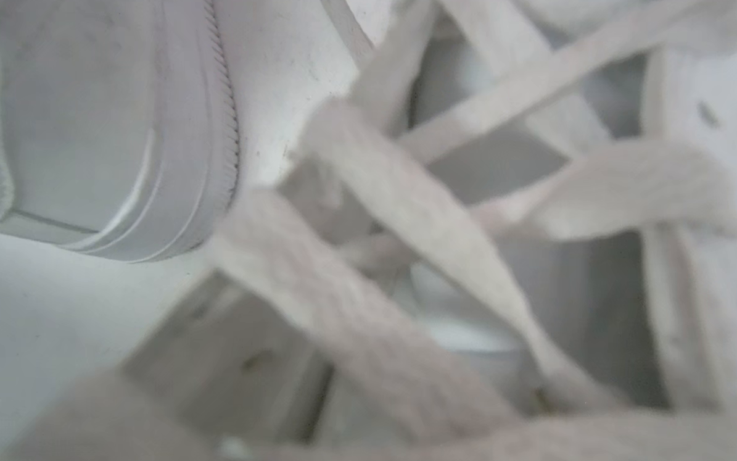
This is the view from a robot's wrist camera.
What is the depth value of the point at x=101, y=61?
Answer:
Around 125 mm
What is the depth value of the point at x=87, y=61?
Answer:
Around 122 mm
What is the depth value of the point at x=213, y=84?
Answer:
Around 162 mm
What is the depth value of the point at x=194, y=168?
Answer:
Around 157 mm
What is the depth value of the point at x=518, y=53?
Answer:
Around 65 mm
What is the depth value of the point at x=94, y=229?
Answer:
Around 138 mm
